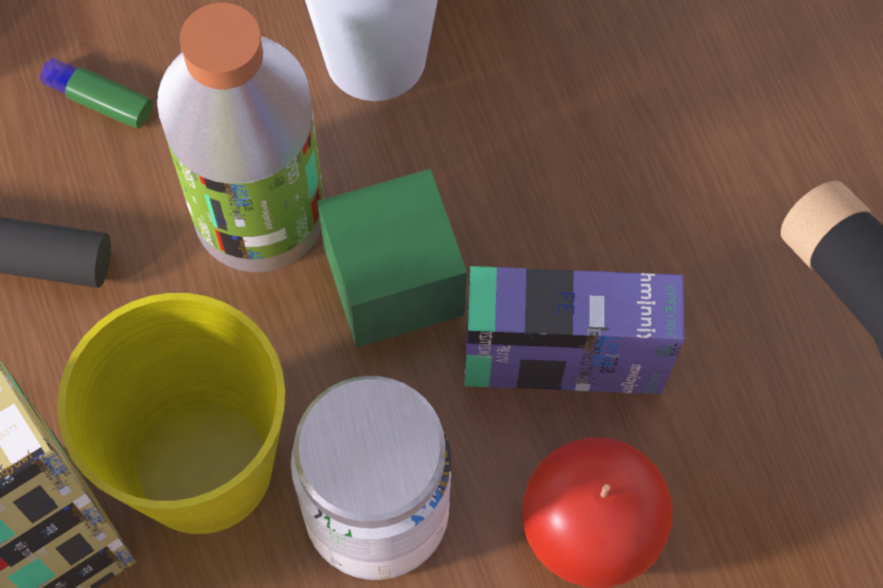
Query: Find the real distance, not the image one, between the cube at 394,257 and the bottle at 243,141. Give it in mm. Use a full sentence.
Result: The cube at 394,257 and the bottle at 243,141 are 91 millimetres apart.
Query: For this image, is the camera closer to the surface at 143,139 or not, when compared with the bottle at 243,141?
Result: No.
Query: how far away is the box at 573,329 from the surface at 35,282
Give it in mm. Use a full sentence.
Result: The vector from the surface at 35,282 to the box at 573,329 has a length of 252 millimetres.
